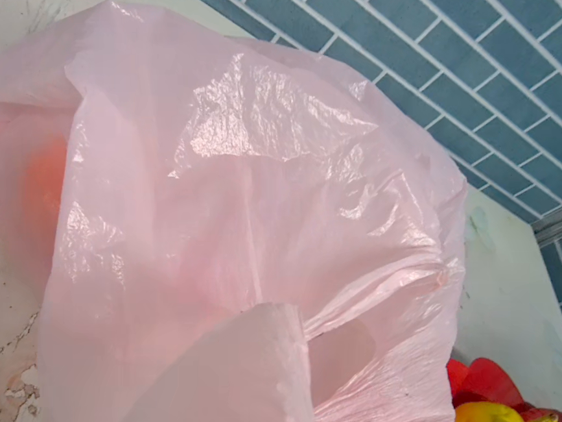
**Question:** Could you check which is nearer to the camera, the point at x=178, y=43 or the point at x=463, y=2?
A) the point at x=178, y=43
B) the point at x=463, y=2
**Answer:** A)

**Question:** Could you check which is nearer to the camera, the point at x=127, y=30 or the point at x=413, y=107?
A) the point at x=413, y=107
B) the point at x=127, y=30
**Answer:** B)

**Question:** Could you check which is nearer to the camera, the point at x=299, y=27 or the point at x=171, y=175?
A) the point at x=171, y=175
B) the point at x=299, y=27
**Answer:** A)

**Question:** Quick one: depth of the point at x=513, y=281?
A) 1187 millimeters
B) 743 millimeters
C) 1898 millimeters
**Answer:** B)

